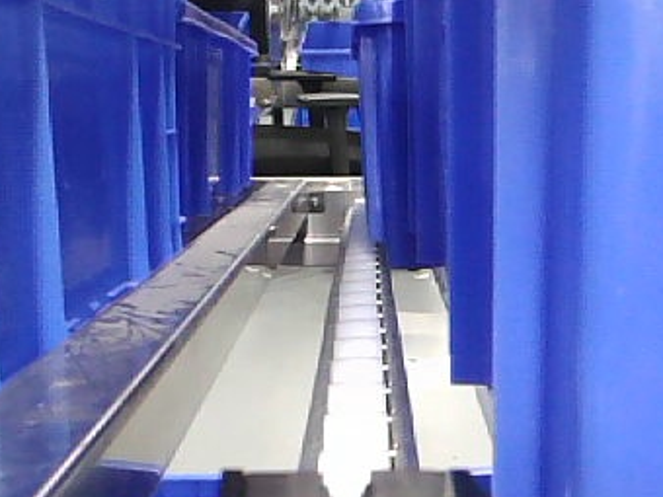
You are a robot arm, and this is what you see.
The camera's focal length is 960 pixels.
[request] Need depth of the spot at 116,338 from the camera. A rough figure will do.
[reply] 35 cm
[request] Compute the depth difference, the spot at 102,367 minus the spot at 626,127. A rough figure will do.
[reply] 15 cm
[request] I'm checking: the spot at 459,63 further than 50 cm from the camera?
[reply] no
[request] How far does the spot at 57,2 sit from the spot at 513,484? A rough figure will do.
[reply] 25 cm
[request] Is the spot at 57,2 farther from the camera than the spot at 513,484, or is it the other way around?
[reply] the spot at 57,2
[request] Are the camera and the spot at 414,205 separated by more than 90 cm?
[reply] no
